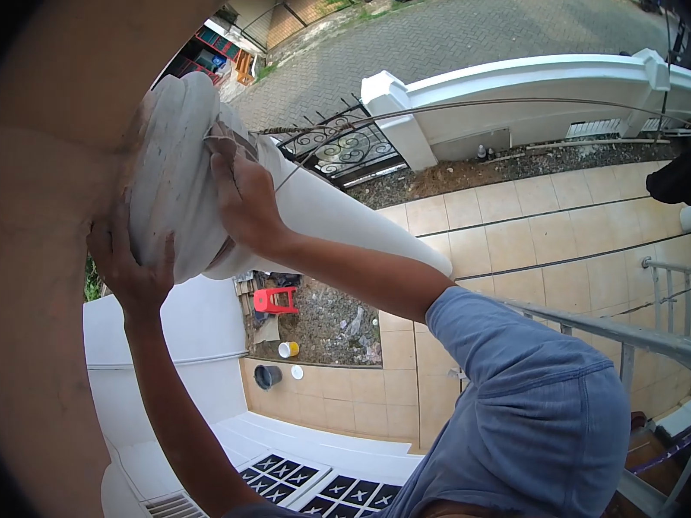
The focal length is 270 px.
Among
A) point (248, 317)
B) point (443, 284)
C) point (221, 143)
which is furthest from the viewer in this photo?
point (248, 317)

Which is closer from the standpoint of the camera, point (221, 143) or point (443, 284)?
point (221, 143)

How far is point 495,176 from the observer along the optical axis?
2.302 metres

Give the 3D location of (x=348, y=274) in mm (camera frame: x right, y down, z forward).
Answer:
(3, 17, 290)

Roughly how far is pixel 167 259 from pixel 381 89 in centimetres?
180.6

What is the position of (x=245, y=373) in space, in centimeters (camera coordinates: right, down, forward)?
(-159.2, 180.9, 371.4)

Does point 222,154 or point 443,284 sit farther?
point 443,284

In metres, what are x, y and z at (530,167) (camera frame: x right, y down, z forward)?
(1.935, -0.969, 2.157)

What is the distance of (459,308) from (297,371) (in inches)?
130.68

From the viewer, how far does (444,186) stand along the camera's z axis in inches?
99.51

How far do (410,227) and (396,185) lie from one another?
0.563 meters

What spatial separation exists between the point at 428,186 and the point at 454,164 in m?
0.370

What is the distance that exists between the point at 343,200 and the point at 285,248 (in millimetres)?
389

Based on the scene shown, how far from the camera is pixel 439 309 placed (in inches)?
11.90

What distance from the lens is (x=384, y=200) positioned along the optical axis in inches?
115.61

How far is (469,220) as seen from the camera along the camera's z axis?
2.275m

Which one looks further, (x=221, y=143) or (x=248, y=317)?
(x=248, y=317)

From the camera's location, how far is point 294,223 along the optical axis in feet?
1.524

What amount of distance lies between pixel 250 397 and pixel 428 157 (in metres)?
4.013

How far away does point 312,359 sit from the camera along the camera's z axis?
10.852 ft

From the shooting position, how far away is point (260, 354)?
368.1 cm

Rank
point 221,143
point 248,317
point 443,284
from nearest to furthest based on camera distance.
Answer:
point 221,143, point 443,284, point 248,317

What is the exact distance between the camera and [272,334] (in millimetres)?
3569
